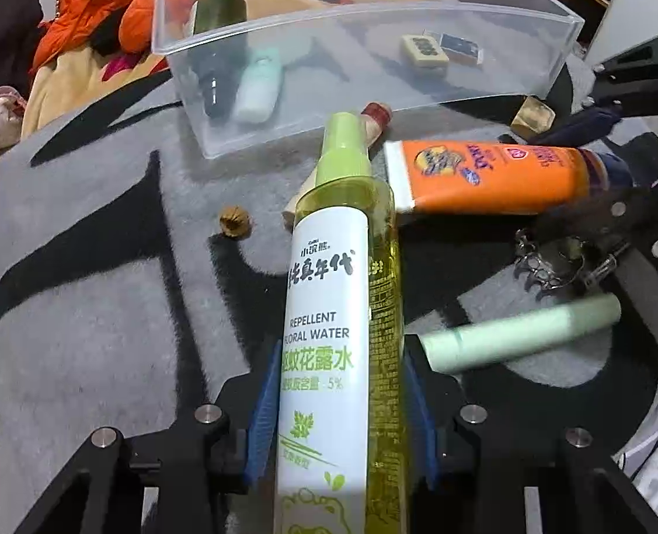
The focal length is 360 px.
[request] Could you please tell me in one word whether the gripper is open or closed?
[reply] Open
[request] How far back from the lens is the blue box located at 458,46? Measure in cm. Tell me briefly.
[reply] 16.0 cm.
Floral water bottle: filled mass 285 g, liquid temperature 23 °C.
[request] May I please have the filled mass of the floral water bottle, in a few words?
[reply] 285 g
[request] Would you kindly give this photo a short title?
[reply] Gripper Around a Spray Bottle
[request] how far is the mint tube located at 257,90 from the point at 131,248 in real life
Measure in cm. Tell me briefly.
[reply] It's about 9.3 cm.
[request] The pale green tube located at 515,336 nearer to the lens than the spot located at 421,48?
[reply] Yes
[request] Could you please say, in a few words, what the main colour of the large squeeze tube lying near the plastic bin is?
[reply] Bright orange
